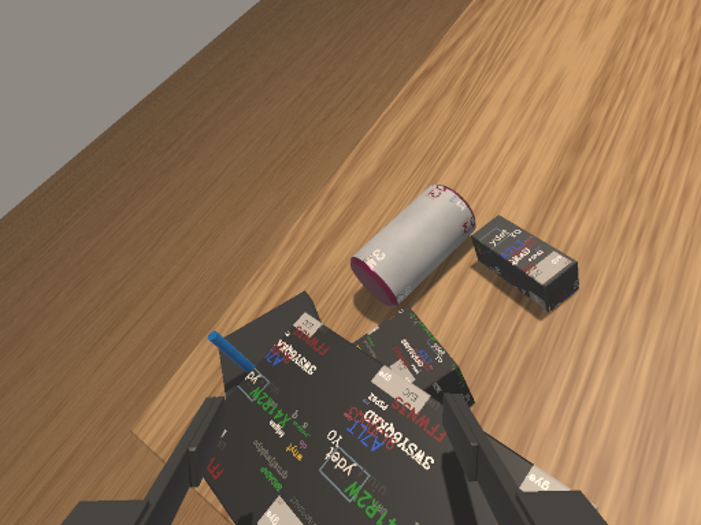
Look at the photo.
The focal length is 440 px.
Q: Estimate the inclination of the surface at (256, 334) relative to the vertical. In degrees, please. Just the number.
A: 90
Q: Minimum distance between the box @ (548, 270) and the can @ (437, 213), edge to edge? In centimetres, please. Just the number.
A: 1.4
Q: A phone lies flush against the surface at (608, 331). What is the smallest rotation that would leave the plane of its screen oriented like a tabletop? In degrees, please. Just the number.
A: 0
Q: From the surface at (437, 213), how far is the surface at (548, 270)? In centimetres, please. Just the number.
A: 11.4
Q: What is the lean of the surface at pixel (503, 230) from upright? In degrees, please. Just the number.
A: 90
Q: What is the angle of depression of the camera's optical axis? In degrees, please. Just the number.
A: 42
